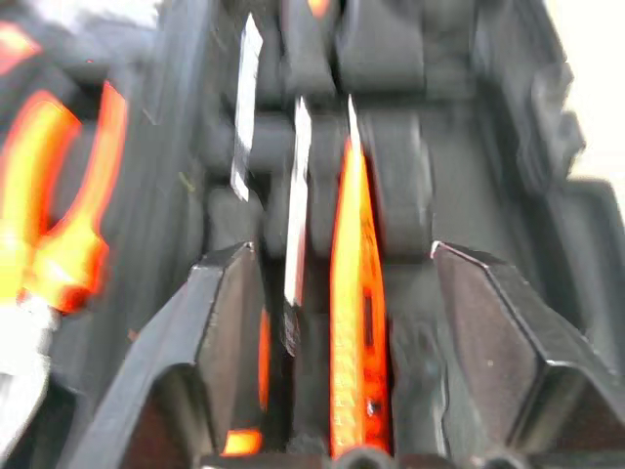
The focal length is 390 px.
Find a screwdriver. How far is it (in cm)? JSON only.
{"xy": [358, 380], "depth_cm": 10.3}
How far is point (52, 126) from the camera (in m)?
0.154
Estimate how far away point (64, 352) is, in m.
0.115
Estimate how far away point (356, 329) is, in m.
0.108
